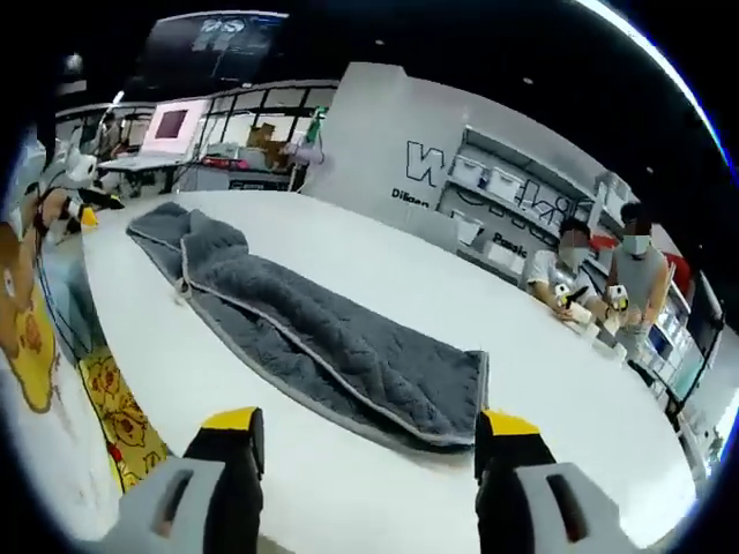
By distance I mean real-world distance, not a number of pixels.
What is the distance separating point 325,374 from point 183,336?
0.153 m

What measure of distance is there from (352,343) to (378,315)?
11.2 cm

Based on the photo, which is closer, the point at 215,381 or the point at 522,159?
the point at 215,381

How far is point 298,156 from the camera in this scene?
6.981 feet

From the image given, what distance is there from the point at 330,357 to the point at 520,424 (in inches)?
6.88

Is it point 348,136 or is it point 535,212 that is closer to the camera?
point 535,212

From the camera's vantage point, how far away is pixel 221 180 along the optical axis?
1874 millimetres

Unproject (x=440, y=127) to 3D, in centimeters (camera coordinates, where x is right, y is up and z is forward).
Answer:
(80.0, 195.7, 222.3)

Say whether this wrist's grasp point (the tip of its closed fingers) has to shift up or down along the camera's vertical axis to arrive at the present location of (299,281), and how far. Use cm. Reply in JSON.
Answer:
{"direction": "up", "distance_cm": 7.8}

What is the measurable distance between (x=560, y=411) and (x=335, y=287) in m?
0.437

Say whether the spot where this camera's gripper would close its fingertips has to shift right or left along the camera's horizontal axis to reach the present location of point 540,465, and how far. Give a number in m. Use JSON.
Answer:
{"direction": "right", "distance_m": 0.044}

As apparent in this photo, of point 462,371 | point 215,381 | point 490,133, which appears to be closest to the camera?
point 215,381

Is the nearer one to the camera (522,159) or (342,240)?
(342,240)

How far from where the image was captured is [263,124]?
2.203 m

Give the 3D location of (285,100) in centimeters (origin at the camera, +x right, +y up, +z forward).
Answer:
(-151.0, 348.2, 306.5)

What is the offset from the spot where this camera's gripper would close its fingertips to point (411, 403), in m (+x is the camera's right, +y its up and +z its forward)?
(0.023, -0.035, 0.064)

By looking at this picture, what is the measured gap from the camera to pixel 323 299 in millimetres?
315

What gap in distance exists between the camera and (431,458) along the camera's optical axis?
17.2 centimetres

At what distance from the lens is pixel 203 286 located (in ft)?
0.822

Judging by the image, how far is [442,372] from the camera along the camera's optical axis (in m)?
0.265

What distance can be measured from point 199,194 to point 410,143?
246.8cm

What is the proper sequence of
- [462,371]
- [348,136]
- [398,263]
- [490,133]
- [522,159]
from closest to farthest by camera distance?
[462,371] → [398,263] → [522,159] → [490,133] → [348,136]

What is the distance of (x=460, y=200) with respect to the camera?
2.445 m

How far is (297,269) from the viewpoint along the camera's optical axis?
41.2cm

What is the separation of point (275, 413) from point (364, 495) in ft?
0.309

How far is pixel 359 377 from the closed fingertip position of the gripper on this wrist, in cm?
8.4

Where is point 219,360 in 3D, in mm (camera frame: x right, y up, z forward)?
(-140, -59, 190)
